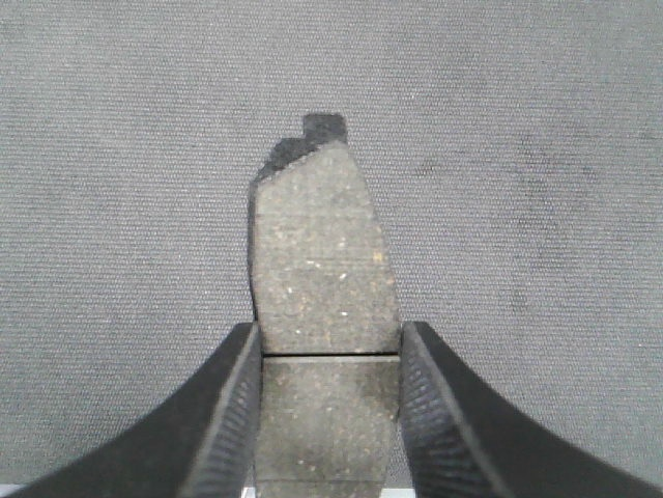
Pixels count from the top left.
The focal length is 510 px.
The depth of the point at (x=654, y=231) is 27.0 centimetres.
The depth of the point at (x=481, y=284) is 26.5 centimetres.
The point at (x=630, y=127) lies at a distance from the point at (x=246, y=163) of about 20.4 centimetres.
Between the point at (x=469, y=439) and the point at (x=37, y=146), the lens is nearest to the point at (x=469, y=439).
The estimated depth of the point at (x=246, y=163) from the camera is 26.5 centimetres.
From the viewpoint of this photo, the point at (x=328, y=376) is 12.1 centimetres away.
The straight-line distance between the point at (x=469, y=439) and the point at (x=328, y=376) is 4.9 centimetres.
